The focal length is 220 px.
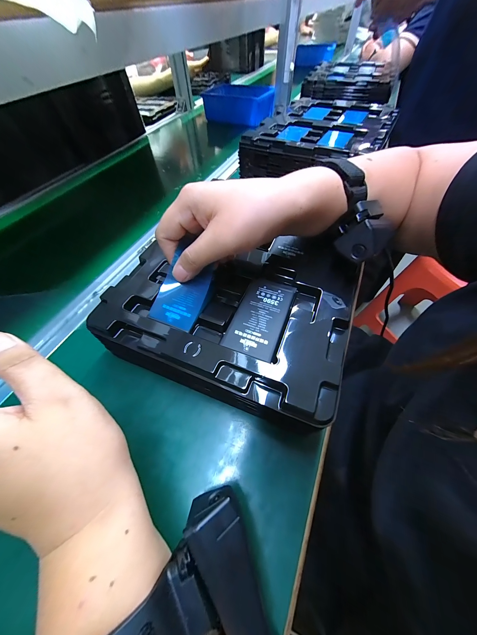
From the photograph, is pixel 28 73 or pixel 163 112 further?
pixel 163 112

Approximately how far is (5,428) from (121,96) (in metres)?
0.806

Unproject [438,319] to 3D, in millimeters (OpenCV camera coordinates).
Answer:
(173, 2, 188)

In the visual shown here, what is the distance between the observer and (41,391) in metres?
0.118

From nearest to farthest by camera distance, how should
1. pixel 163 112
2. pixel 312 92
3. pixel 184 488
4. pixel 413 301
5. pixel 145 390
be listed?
pixel 184 488 < pixel 145 390 < pixel 312 92 < pixel 163 112 < pixel 413 301

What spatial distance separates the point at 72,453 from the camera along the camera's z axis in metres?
0.111

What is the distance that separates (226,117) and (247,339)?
32.69 inches

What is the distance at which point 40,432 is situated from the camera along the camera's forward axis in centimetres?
10.9

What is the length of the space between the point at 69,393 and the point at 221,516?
11.1cm

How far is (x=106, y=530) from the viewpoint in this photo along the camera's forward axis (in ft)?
0.353

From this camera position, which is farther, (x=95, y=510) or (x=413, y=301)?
(x=413, y=301)

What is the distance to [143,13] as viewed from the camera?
0.257m

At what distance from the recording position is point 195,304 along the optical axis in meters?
0.203

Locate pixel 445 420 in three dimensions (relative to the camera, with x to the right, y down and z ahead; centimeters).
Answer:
(14.7, 7.4, 15.5)

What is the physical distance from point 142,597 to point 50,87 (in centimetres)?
38.2

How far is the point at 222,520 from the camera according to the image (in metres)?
0.123

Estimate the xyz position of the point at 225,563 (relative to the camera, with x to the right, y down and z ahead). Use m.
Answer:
(-0.007, 0.133, 0.118)

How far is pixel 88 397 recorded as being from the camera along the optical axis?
12.9 cm

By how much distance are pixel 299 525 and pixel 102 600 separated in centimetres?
13.0

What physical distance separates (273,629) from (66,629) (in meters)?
0.115

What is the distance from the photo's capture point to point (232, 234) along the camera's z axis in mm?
160

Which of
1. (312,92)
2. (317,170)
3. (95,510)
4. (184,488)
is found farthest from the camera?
(312,92)

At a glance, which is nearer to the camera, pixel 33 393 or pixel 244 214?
pixel 33 393
